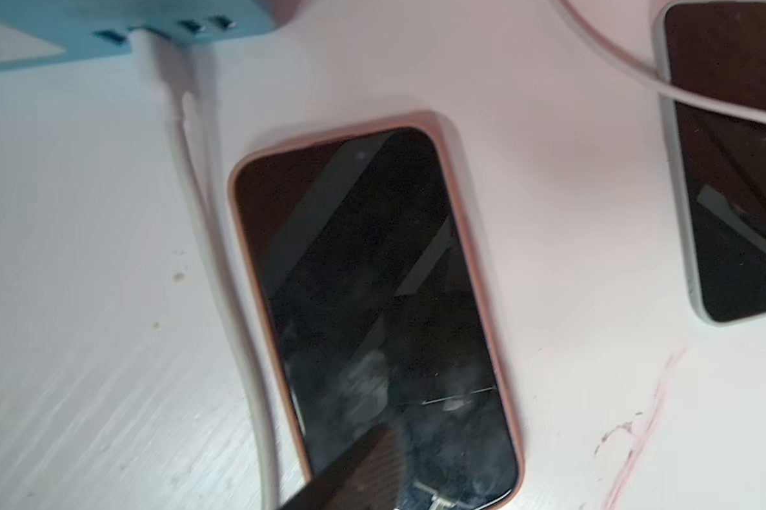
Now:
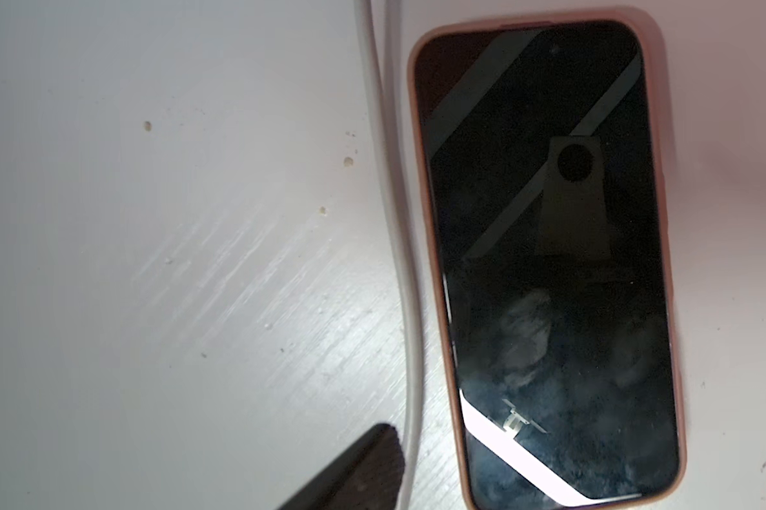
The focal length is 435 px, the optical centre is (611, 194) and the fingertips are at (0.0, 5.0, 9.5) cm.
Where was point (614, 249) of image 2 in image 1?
[435, 304]
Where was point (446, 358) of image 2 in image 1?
[293, 431]
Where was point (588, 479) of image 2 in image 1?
[441, 502]
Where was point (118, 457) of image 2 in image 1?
out of view
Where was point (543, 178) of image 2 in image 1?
[366, 259]
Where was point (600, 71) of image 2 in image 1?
[404, 167]
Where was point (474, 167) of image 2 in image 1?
[305, 262]
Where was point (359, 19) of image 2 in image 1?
[176, 157]
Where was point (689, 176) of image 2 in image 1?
[496, 235]
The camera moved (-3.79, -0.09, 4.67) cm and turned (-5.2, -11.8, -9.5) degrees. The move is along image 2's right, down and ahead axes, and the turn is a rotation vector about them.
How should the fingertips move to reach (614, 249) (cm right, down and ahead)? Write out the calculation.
In image 1: (435, 304)
Lens distortion: small
Corrected for the turn = (435, 304) rotated by (5.2, 11.8, 9.5) degrees = (523, 237)
Disparity in x = 523 - 614 = -91 px
Pixels from centre = 523 - 611 = -88 px
Depth = (focal length * move right - pixels from centre * move ahead) / disparity = (435 * (-3.79) - (-88) * 4.67) / (-91) = (-1648.65 - (-410.96)) / (-91) = -1237.69 / (-91) = 13.6 cm
Right of the camera = (x - centre x) * depth / focal length = (614 - 611) * 13.6 / 435 = 0.1 cm
Down from the camera = (y - centre y) * depth / focal length = (249 - 194) * 13.6 / 435 = 1.7 cm
Offset = (right, down, depth) - fingertips = (0.1, 1.7, 13.6) - (0.0, 5.0, 9.5) = (0.1, -3.3, 4.1) cm
Between the fingers? no
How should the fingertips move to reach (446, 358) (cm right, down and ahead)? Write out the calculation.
In image 1: (293, 431)
Lens distortion: small
Corrected for the turn = (293, 431) rotated by (5.2, 11.8, 9.5) degrees = (397, 318)
Disparity in x = 397 - 446 = -49 px
Pixels from centre = 397 - 611 = -214 px
Depth = (focal length * move right - pixels from centre * move ahead) / disparity = (435 * (-3.79) - (-214) * 4.67) / (-49) = (-1648.65 - (-999.38)) / (-49) = -649.27 / (-49) = 13.3 cm
Right of the camera: about -5.0 cm
Down from the camera: about 4.7 cm
Offset = (right, down, depth) - fingertips = (-5.0, 4.7, 13.3) - (0.0, 5.0, 9.5) = (-5.0, -0.3, 3.8) cm
Between the fingers? no
